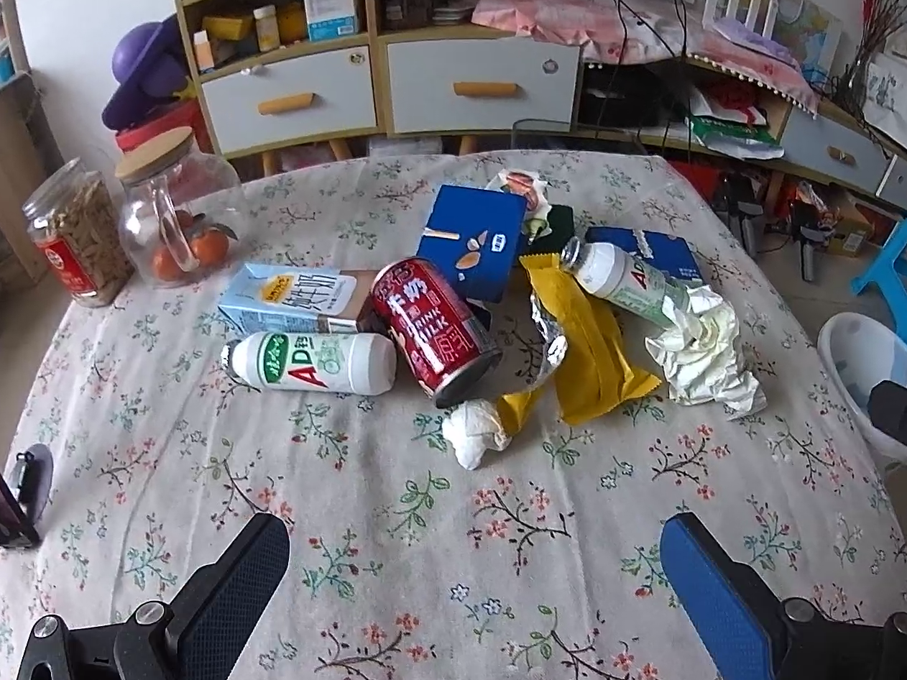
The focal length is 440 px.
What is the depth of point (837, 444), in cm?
26.7
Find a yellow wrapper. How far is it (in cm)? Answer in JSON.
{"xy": [594, 352], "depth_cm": 27.0}
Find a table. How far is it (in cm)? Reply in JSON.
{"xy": [364, 640], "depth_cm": 19.8}
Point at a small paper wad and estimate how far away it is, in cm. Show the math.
Position in the image: (475, 431)
Edges: (451, 446), (499, 417)
Size in pixels = sqrt((499 - 451)^2 + (446 - 417)^2) = 56 px
Physical size ≈ 3.3 cm
Distance from the camera = focal length * physical size / size in pixels = 440 * 3.3 / 56 = 25.9 cm
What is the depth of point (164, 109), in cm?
69.1
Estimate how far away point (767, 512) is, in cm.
24.0
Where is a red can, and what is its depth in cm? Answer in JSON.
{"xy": [439, 331], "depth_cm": 25.0}
